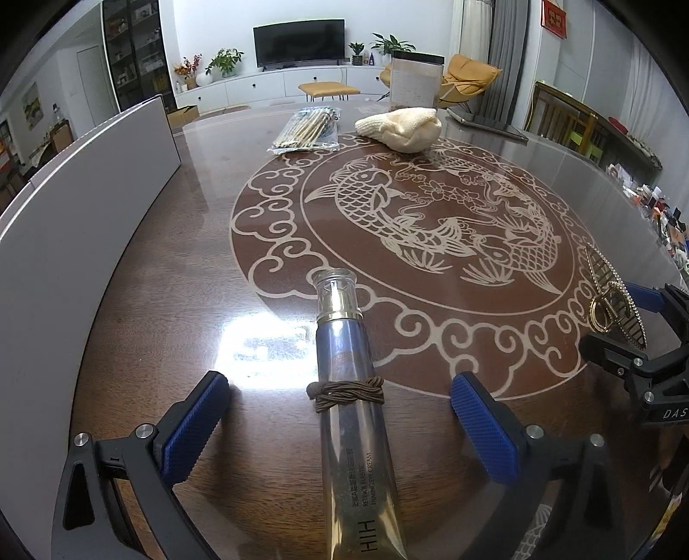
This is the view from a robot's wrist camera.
Let me know whether the point at column 402, row 287 is farther from the camera than 6.6 centimeters.
yes

please estimate depth for the point at column 432, row 508
7.4 centimeters

Can you see whether the point at column 206, row 255 or the point at column 451, row 331 is farther from the camera?
the point at column 206, row 255

Camera distance of the point at column 166, row 140?
19.8 centimeters

